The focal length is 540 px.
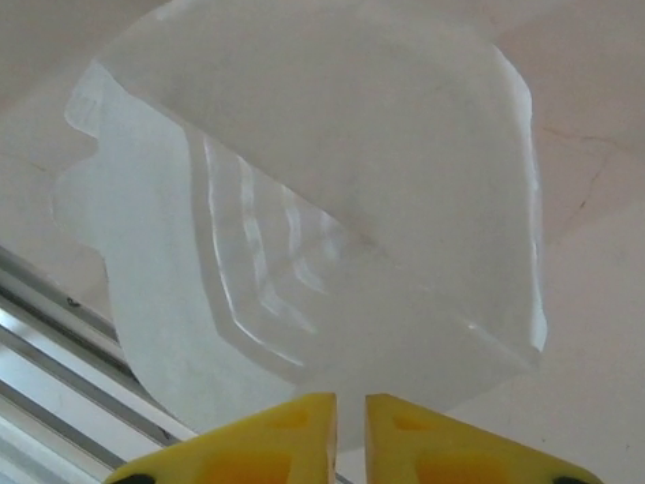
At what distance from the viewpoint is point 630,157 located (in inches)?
10.44

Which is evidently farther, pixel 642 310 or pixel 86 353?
pixel 86 353

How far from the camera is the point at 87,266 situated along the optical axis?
0.32 metres

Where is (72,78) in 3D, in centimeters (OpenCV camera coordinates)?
(-14.7, -9.6, 31.7)

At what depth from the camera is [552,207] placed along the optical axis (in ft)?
0.90

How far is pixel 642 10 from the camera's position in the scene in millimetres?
261

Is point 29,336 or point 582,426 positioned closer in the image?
point 582,426

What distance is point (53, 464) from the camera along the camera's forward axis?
13.03 inches

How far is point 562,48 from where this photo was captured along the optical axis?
268mm

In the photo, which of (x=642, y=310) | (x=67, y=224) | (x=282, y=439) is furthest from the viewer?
(x=67, y=224)

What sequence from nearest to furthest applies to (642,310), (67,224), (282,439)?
1. (282,439)
2. (642,310)
3. (67,224)

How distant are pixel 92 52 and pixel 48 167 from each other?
2.85 inches

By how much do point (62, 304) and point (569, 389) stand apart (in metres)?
0.29

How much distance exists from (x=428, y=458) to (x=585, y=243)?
0.777ft

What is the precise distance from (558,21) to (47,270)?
0.32 metres

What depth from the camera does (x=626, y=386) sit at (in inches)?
10.67

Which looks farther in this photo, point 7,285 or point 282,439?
point 7,285

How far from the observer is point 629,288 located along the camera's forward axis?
0.881 feet

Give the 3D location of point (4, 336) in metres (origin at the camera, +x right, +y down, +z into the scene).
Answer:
(-0.193, 0.057, 0.333)

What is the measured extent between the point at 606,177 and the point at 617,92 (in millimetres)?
44

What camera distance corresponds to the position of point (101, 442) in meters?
0.33

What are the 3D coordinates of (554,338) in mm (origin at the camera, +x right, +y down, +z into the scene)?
(121, 51, 276)
